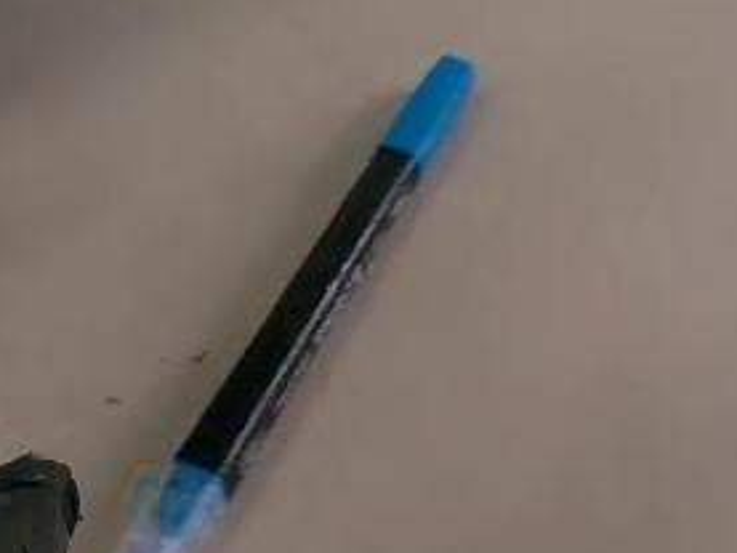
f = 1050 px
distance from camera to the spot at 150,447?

17.9 cm

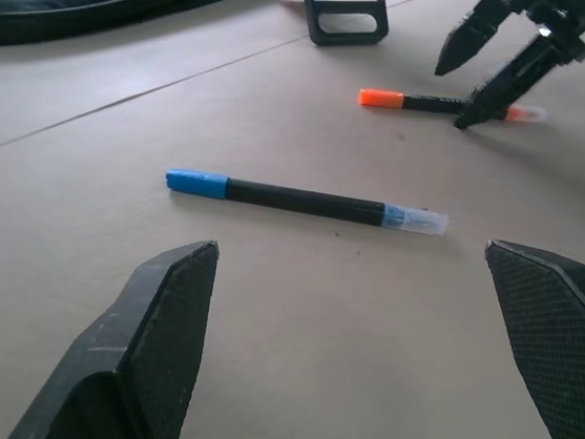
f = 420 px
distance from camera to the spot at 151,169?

21.4 cm

